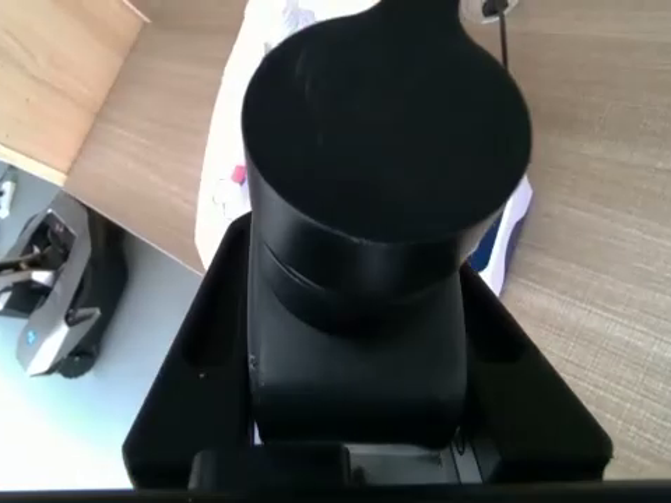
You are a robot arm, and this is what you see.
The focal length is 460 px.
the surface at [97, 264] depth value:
1.513 metres
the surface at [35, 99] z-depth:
0.688 metres
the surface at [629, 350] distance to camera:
0.356 metres
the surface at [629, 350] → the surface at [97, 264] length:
1.556 metres
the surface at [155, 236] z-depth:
0.622 metres
